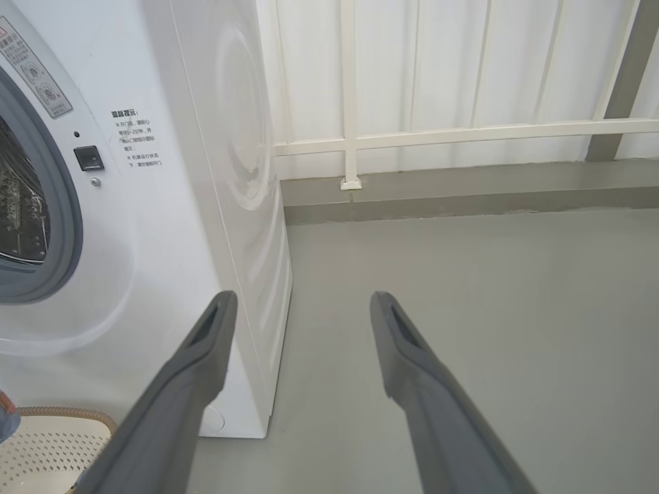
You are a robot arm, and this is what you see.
How far into the scene is the spot at <229, 123>, counting from the camera?
[A] 64.9 cm
[B] 214.0 cm
[C] 35.7 cm
[D] 117.9 cm
Answer: C
How far off is the spot at <185, 36> from whoever took this picture?
[A] 8.9 cm
[B] 25.3 cm
[C] 15.0 cm
Answer: B
Find the distance between the spot at <358, 151> and the camera.
[A] 188.3 cm
[B] 110.0 cm
Answer: B
